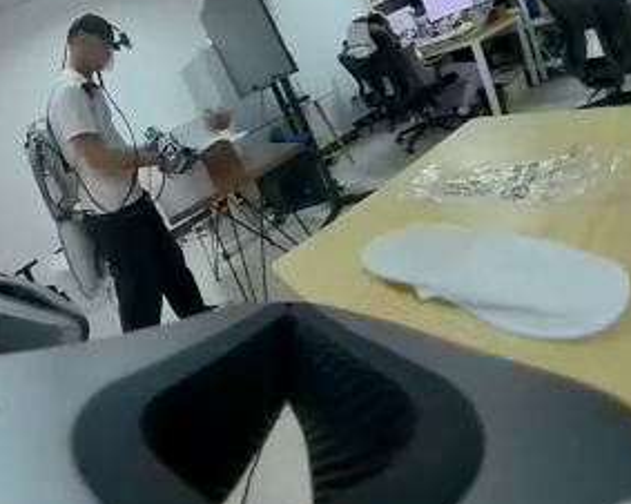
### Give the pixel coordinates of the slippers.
x=500, y=275

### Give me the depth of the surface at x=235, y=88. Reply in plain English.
7.7 feet from the camera.

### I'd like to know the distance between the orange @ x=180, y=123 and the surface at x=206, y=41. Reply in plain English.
I don't see any orange in this image.

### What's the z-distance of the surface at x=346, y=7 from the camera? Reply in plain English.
Somewhere near 10.7 feet.

